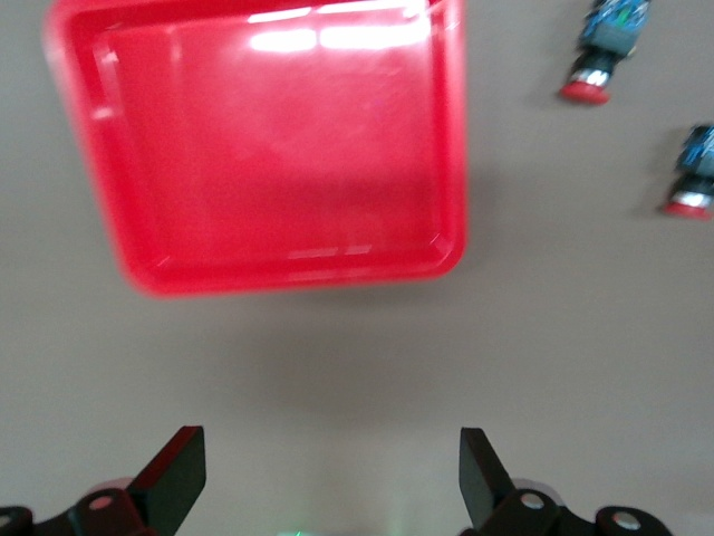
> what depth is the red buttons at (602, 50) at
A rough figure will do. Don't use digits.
thirteen inches
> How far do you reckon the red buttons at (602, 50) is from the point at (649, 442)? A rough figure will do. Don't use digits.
seventeen inches
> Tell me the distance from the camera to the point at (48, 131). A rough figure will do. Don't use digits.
sixteen inches
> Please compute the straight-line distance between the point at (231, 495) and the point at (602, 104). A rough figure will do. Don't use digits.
twenty-four inches
